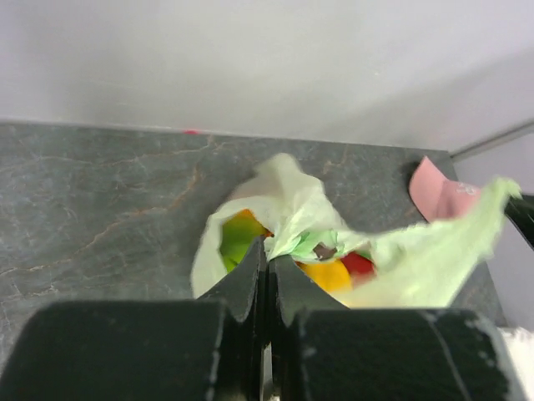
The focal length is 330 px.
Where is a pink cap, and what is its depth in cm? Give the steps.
Pixel: (440, 198)
Opposite edges: (426, 218), (449, 181)
Span in pixels = √((449 - 426)² + (218 - 181)²) = 44 px
Real span ≈ 10.3 cm
Distance from the camera = focal length · real span / span in pixels = 330 · 10.3 / 44 = 77.3 cm
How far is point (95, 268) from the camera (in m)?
0.375
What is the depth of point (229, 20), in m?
0.312
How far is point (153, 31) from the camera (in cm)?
30.5
